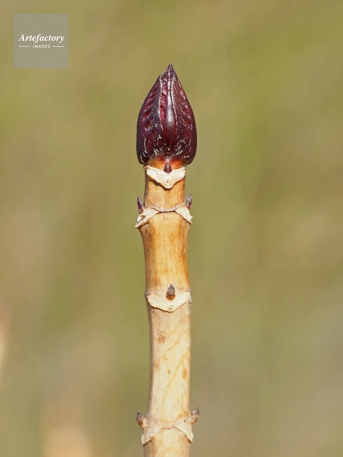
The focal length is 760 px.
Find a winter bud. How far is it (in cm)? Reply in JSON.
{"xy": [166, 125], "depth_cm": 10.4}
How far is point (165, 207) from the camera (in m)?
0.106
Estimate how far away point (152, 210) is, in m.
0.106
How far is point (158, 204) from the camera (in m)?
0.106
